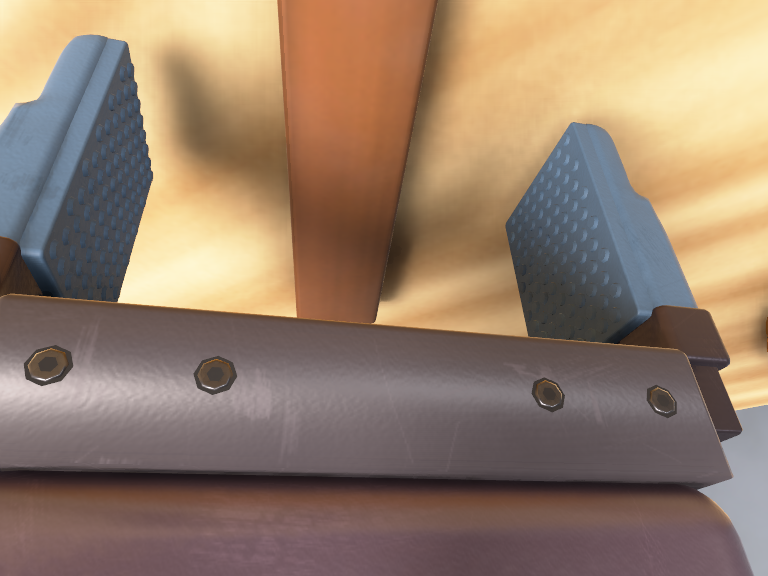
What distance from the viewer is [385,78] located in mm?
110

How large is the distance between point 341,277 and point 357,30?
85 mm

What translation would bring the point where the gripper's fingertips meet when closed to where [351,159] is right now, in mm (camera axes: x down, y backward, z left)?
(2, -2, 1)

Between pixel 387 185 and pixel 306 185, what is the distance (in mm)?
21

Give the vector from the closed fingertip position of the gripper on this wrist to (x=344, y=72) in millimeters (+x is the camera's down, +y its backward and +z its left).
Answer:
(-11, 18, 1)

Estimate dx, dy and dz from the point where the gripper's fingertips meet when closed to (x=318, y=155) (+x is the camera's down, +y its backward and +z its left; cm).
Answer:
(0.1, -0.1, 0.9)

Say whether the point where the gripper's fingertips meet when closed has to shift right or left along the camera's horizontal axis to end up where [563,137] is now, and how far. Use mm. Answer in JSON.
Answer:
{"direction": "right", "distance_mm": 49}

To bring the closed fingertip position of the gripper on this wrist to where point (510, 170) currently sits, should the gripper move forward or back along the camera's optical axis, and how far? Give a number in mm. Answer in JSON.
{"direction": "forward", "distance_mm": 27}

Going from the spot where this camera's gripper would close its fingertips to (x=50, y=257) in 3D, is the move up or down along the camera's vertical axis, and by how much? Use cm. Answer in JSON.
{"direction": "down", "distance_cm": 2.9}

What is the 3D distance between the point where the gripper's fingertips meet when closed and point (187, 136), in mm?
47

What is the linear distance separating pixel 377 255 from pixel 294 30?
7.5 centimetres

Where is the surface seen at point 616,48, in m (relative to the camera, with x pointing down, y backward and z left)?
(-0.055, -0.122, -0.054)

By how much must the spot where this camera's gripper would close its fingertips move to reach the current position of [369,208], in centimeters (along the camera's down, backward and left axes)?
(1.1, -1.8, -0.3)

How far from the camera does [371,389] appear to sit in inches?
2.58

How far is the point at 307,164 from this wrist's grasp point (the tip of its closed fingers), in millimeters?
12

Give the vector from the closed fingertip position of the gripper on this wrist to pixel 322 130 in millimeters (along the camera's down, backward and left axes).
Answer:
(-3, 5, 7)

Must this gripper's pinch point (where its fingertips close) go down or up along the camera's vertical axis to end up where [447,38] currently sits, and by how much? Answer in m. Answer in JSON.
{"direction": "up", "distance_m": 0.023}

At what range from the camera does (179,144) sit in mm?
141

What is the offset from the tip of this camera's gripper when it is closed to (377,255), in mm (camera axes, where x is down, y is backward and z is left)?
(23, -36, -5)

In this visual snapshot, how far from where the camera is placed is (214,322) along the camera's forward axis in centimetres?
6.6
